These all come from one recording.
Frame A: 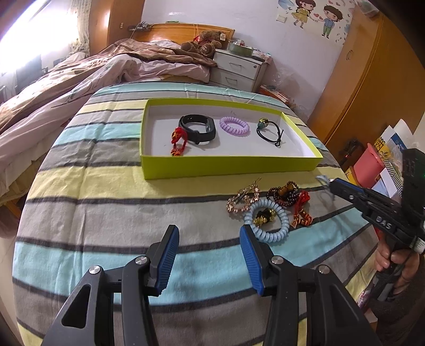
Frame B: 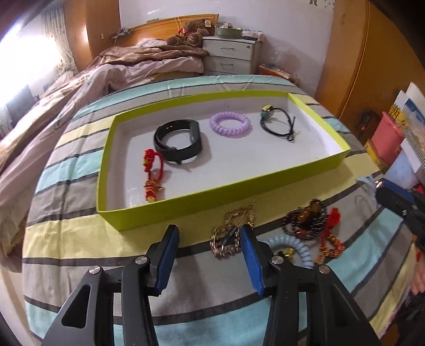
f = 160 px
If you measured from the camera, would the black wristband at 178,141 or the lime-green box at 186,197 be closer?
The lime-green box.
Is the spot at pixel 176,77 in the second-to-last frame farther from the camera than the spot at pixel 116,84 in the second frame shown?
Yes.
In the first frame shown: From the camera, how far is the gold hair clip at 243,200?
17.9 cm.
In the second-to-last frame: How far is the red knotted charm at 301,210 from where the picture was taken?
18.4 cm.
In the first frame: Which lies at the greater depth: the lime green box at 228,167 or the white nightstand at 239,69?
The white nightstand.
